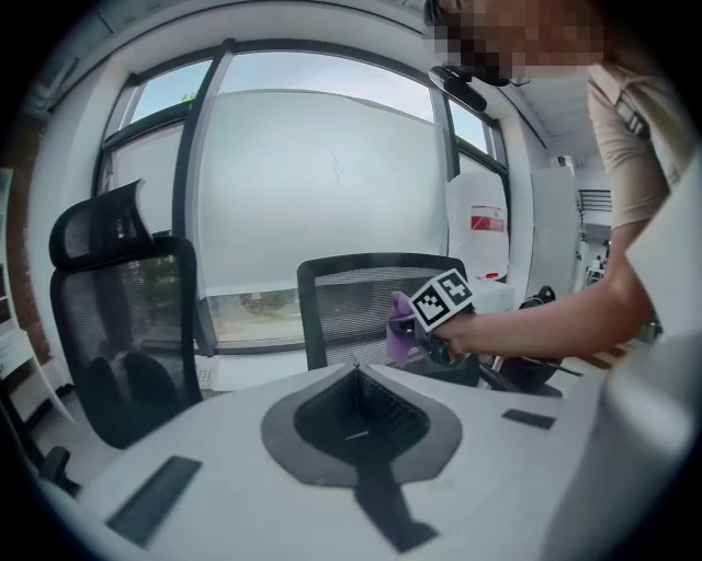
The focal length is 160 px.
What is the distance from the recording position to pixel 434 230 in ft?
3.708

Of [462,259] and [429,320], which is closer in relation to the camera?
[429,320]

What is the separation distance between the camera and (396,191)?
992mm

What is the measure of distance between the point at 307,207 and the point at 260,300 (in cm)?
61.0

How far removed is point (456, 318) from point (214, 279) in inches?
44.05

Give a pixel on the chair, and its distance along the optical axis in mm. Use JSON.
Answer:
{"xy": [368, 302], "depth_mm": 407}

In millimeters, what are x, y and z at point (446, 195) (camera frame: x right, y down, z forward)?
(457, -401, 670)

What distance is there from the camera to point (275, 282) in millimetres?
903

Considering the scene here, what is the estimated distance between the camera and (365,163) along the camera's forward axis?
90.2 cm

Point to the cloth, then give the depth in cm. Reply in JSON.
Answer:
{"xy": [399, 348], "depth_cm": 38.1}

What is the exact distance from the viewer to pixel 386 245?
1046mm

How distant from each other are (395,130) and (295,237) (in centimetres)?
101.7

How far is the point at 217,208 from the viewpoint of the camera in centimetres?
73.2

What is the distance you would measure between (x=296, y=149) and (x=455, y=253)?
101.4cm

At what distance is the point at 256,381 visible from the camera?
2.182 ft

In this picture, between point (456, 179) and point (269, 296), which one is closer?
point (456, 179)

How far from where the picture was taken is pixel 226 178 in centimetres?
70.8

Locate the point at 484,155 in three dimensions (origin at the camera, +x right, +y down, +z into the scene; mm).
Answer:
(1265, -1185, 1079)

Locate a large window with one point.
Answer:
(328, 185)

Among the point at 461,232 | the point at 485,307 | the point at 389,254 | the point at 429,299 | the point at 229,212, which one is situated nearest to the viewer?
the point at 429,299
